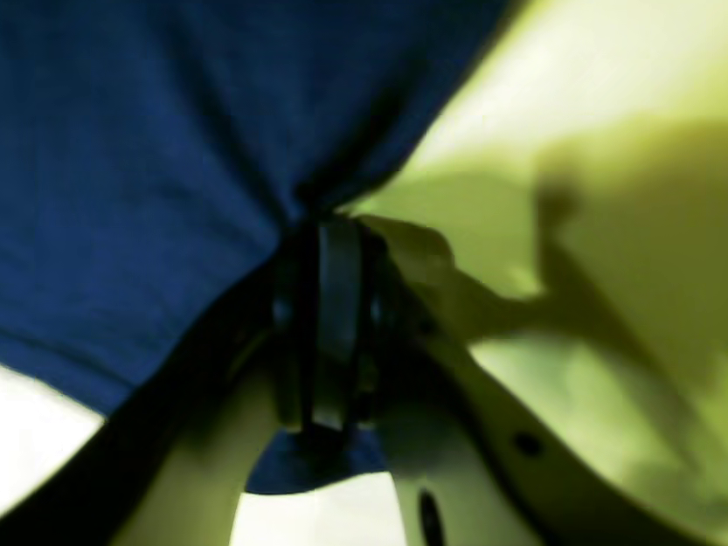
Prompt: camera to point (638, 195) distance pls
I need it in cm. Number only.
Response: 9.5

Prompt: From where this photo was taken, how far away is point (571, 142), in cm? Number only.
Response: 9.7

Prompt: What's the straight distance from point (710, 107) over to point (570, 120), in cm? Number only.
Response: 2.2

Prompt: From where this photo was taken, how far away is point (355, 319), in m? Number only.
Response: 0.093

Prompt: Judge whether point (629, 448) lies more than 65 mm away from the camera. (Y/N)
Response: Y.

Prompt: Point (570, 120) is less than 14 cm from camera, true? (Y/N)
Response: Y.

